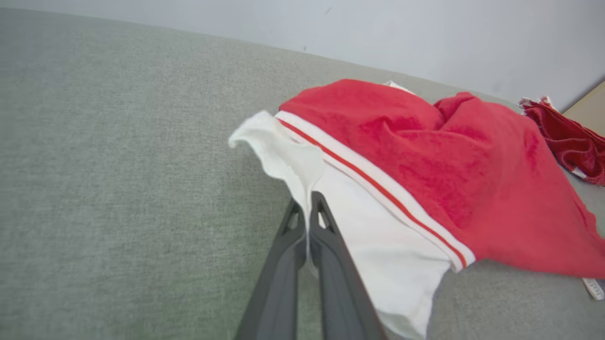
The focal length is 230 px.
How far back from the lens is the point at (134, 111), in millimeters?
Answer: About 160 millimeters
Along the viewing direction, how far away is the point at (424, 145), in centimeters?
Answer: About 14.2 centimeters
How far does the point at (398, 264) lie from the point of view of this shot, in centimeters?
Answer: About 12.0 centimeters
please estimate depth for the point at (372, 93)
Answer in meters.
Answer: About 0.167 meters
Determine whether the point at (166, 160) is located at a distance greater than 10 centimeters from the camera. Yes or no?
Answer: Yes
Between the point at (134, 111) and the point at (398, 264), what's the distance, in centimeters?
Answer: About 19.4 centimeters
